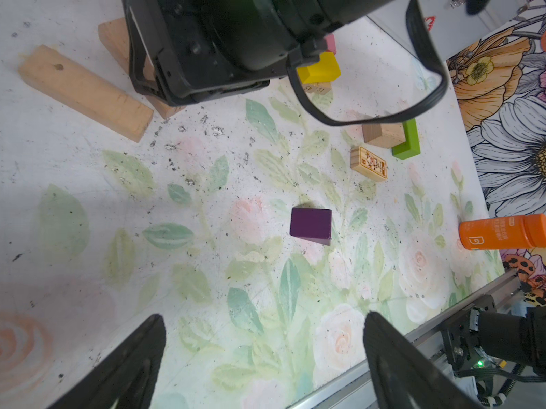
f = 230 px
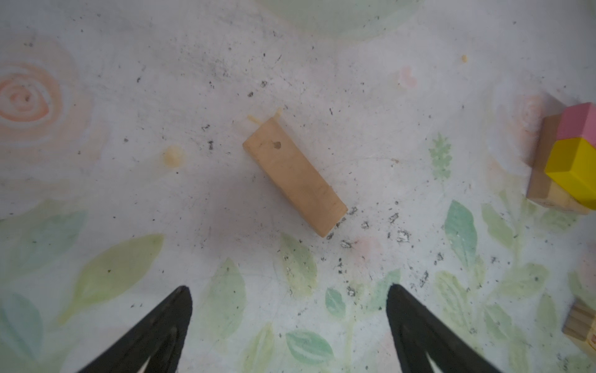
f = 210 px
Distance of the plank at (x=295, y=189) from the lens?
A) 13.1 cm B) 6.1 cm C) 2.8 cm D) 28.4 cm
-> A
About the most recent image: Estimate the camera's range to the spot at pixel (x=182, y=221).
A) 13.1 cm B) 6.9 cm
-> A
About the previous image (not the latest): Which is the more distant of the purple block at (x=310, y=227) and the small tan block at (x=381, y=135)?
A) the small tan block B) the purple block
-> A
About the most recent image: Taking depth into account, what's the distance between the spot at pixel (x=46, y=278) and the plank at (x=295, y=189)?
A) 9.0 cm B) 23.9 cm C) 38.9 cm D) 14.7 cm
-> D
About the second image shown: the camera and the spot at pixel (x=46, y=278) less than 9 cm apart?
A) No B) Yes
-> A
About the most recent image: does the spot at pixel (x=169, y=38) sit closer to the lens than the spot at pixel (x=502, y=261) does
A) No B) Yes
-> B
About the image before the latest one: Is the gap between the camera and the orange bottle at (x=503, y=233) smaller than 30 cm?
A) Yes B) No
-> B
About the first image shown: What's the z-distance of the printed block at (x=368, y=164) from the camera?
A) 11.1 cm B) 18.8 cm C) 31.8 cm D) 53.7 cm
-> C
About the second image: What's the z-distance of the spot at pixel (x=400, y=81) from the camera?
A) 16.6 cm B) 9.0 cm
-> A
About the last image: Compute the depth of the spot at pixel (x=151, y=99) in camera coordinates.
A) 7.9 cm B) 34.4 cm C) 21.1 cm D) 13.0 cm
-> D
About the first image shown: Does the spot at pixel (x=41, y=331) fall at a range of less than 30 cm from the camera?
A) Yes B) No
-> A
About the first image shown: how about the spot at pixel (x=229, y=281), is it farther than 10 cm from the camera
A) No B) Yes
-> B
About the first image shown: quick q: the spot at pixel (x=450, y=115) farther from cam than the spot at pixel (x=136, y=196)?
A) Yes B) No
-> A
